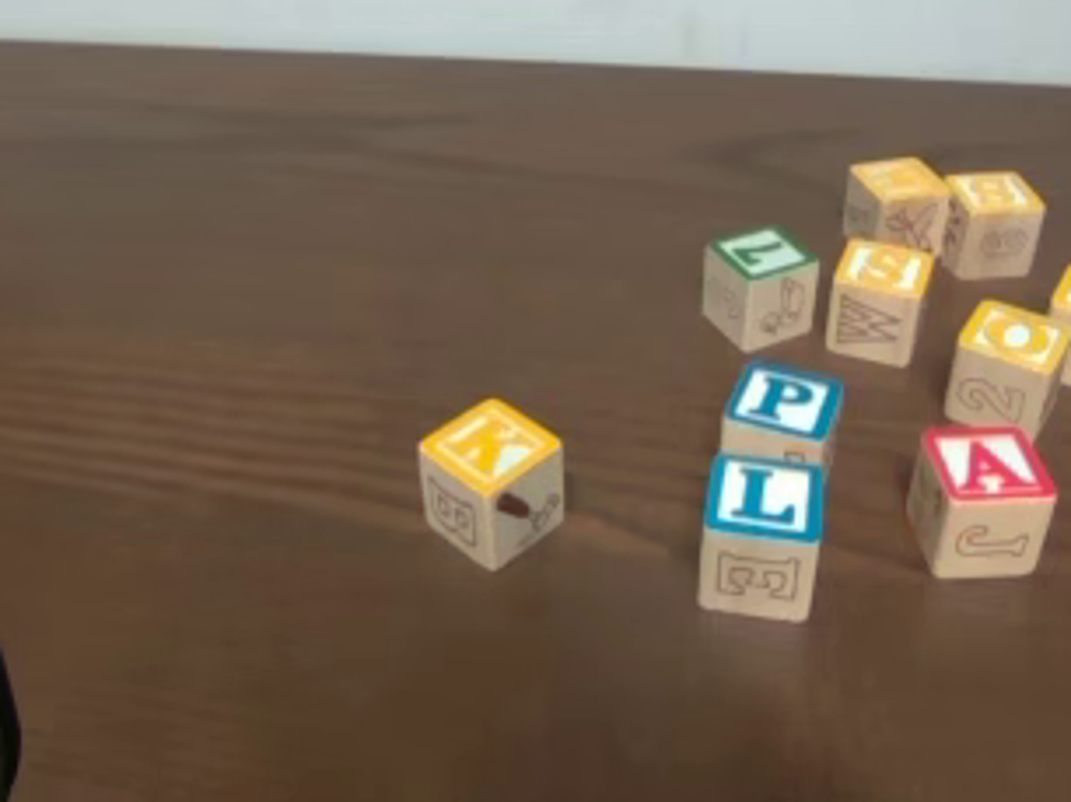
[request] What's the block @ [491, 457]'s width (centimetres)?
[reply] 4.5 cm
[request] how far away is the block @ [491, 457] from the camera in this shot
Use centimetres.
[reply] 31.4 cm
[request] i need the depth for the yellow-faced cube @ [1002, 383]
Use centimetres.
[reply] 35.0 cm
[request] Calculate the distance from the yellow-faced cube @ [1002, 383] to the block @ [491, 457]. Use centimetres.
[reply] 16.0 cm
